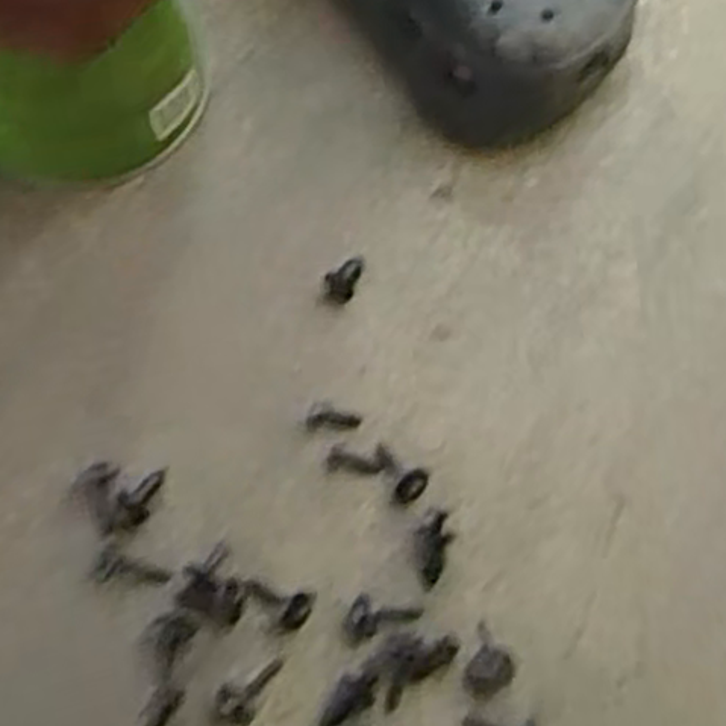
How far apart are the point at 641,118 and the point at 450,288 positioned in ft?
0.384

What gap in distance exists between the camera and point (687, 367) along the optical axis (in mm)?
461

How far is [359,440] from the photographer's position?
45.0 centimetres

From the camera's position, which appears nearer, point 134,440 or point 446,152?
point 134,440

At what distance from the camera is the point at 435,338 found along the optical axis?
18.34 inches

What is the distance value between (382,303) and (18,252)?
6.01 inches

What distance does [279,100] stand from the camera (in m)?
0.501

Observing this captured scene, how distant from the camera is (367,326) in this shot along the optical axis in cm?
46.8

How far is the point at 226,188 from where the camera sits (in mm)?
488

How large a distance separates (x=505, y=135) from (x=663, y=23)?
10.8 centimetres

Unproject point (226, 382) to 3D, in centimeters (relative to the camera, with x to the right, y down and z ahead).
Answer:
(-5.4, 0.8, 45.8)

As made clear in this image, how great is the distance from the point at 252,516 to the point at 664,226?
208 millimetres

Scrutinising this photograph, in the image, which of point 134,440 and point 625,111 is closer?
point 134,440

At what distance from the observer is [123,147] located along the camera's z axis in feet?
1.550

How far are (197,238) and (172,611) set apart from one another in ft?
0.498

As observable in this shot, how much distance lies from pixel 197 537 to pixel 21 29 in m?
0.278

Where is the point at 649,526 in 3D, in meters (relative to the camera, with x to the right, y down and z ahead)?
(0.108, 0.062, 0.440)

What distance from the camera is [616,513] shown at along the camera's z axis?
441 millimetres

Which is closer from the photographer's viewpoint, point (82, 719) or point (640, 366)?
point (82, 719)

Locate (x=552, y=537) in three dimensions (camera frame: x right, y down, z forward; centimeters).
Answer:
(7.1, 6.5, 43.8)

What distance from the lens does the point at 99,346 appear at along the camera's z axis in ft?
1.511
